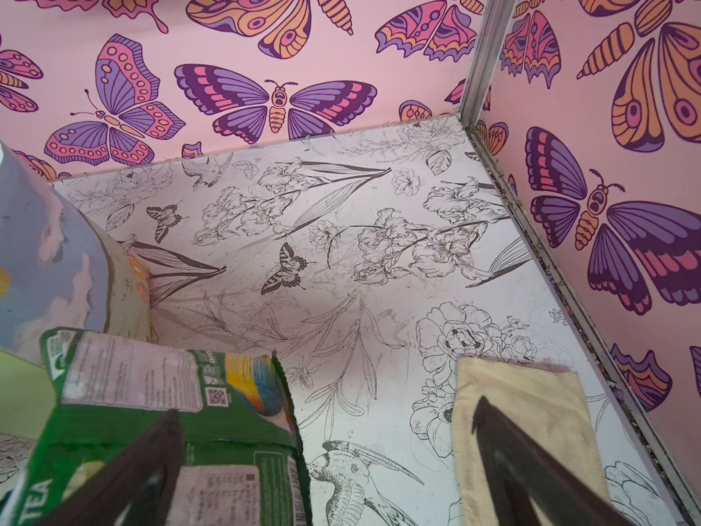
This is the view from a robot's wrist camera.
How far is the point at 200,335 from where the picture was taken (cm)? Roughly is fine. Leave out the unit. 40
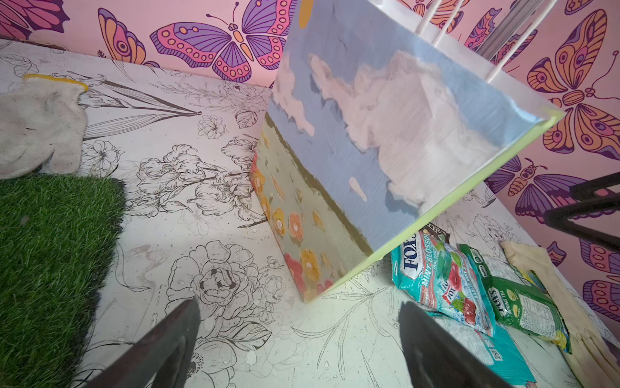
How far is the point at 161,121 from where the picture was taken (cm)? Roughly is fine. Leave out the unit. 38
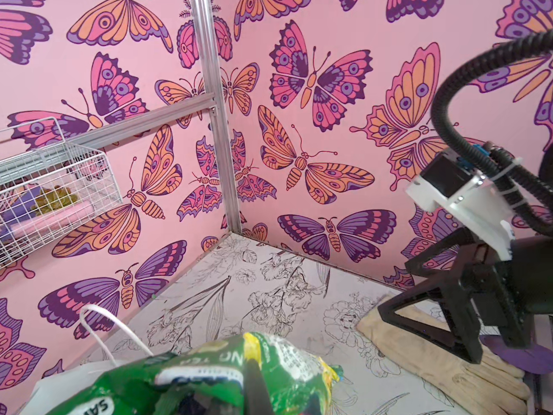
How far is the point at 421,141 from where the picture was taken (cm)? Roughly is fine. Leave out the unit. 59
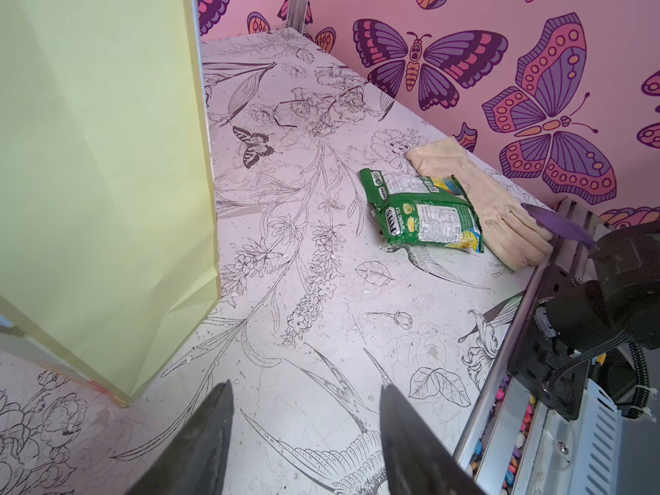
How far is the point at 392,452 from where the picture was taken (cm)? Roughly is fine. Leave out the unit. 9
